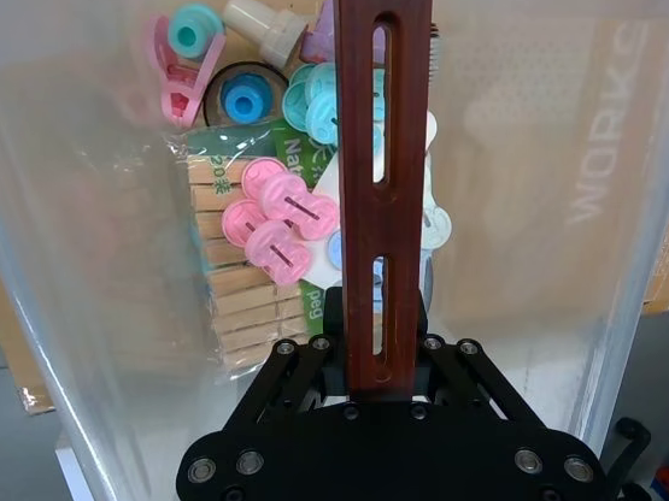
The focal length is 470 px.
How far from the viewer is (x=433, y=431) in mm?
117

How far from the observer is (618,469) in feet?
4.688

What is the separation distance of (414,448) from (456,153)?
0.287 metres

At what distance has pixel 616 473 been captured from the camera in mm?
1431

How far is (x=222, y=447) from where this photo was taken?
4.50 inches

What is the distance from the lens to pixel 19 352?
356 mm

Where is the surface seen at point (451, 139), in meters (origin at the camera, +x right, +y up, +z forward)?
(0.088, 0.084, 0.355)

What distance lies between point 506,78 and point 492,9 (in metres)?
0.049

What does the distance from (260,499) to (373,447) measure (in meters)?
0.028

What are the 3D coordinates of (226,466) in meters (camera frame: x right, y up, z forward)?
(-0.025, -0.050, 0.109)

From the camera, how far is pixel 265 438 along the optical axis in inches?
4.57

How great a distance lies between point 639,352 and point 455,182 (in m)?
1.267

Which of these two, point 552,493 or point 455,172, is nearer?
point 552,493

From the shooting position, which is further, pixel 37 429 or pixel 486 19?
pixel 37 429

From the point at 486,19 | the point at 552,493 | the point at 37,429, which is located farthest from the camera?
the point at 37,429

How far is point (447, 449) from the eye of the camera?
112mm

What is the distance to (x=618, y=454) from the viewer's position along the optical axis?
1.483 metres

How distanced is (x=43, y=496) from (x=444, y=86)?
1.232 meters

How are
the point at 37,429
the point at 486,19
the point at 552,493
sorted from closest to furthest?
the point at 552,493, the point at 486,19, the point at 37,429

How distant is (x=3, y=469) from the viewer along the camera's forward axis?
100.9 cm

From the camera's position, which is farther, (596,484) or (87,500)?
(87,500)

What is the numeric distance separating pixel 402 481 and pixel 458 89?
0.297m

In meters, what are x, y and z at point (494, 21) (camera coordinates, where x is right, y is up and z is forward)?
(0.110, 0.157, 0.321)
